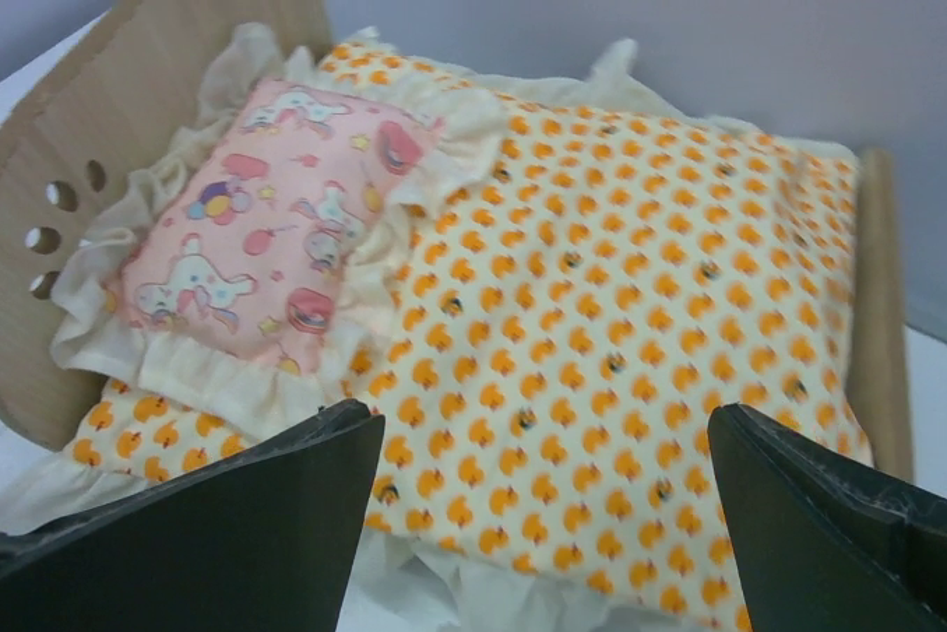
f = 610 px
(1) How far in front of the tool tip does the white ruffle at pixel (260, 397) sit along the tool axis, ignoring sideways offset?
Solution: 10.1 cm
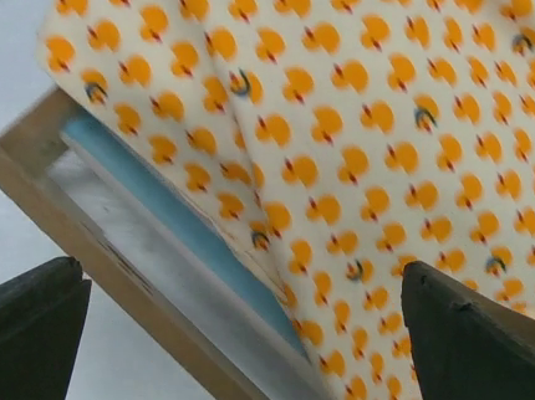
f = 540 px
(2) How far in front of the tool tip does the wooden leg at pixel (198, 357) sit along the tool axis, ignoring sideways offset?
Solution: 2.5 cm
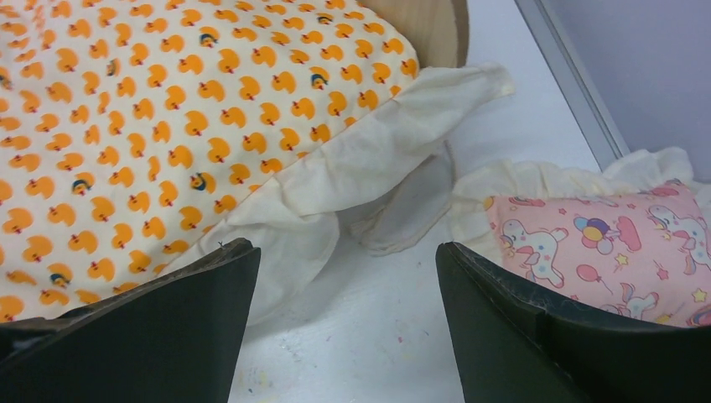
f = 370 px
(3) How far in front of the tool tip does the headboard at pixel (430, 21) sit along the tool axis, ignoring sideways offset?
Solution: 17.8 cm
